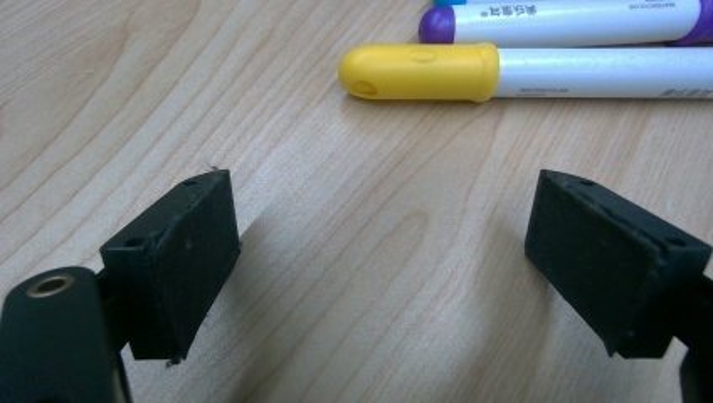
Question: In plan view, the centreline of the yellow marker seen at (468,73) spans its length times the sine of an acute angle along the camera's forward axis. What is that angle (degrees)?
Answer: 1

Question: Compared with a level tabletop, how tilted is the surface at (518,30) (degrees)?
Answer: 39

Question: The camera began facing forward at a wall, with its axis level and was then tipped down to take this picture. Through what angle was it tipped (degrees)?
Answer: 66

